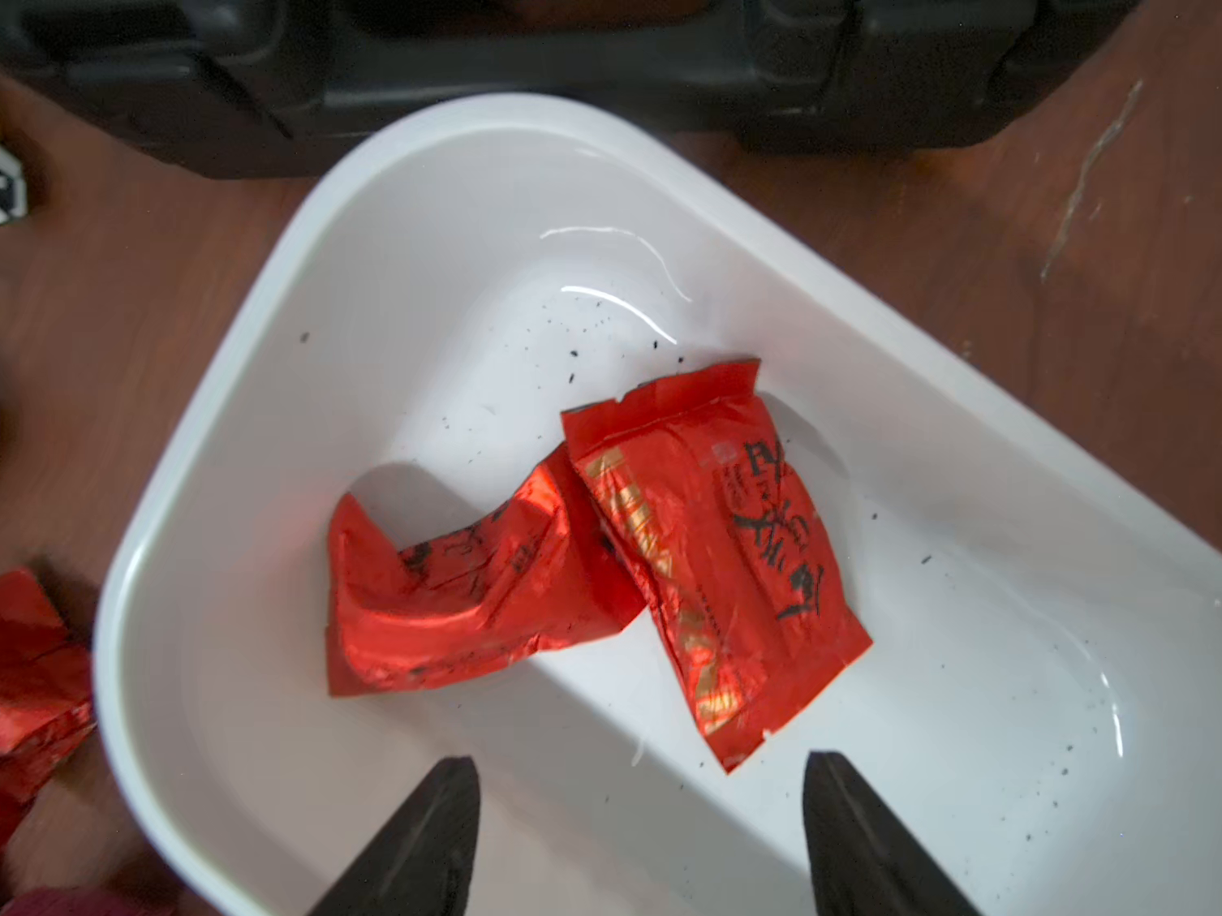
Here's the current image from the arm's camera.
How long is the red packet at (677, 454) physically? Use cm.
8.8 centimetres.
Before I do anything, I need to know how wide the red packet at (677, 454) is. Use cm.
5.0 centimetres.
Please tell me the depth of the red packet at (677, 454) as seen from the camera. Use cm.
13.4 centimetres.
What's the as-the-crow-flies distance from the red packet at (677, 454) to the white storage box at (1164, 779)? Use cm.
16.4 centimetres.
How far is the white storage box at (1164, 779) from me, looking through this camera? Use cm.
15.4 centimetres.
